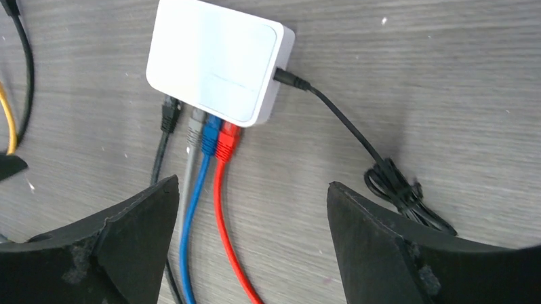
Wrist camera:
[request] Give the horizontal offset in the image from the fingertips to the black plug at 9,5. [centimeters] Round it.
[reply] left: 27
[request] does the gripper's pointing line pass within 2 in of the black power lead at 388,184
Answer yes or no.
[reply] no
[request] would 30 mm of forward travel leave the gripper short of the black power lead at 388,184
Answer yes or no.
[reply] no
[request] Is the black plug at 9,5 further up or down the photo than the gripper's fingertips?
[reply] up
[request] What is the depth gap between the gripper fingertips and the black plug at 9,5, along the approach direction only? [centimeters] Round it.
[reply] 25
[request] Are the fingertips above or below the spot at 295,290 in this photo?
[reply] above
